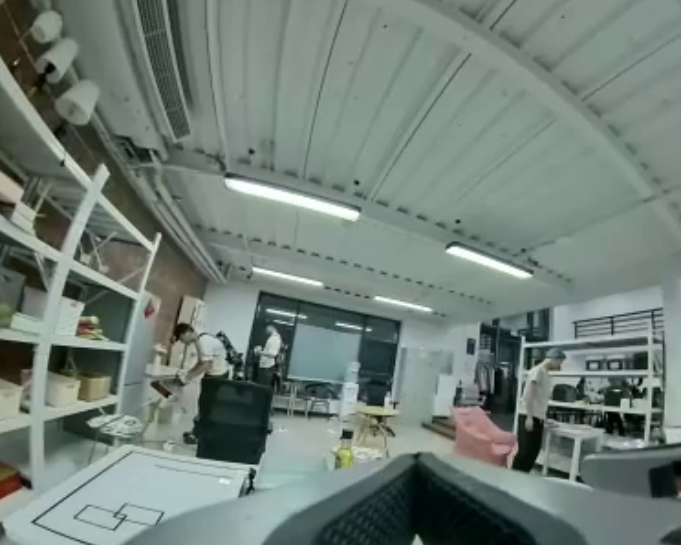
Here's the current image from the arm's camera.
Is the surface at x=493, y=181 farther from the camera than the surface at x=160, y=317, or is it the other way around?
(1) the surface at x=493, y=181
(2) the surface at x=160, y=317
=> 2
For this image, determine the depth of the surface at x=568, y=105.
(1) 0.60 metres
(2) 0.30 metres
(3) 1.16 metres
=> 3
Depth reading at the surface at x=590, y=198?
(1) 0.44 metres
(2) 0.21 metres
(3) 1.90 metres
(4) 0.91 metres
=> 3
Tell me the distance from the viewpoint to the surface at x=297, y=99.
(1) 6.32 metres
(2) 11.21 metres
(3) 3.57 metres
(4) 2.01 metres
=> 4
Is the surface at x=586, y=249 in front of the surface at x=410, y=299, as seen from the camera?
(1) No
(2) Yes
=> 2
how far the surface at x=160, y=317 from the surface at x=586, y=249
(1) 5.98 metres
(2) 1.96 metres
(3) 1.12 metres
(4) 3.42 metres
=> 1
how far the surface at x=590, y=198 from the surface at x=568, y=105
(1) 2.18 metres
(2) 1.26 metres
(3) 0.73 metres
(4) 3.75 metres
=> 2
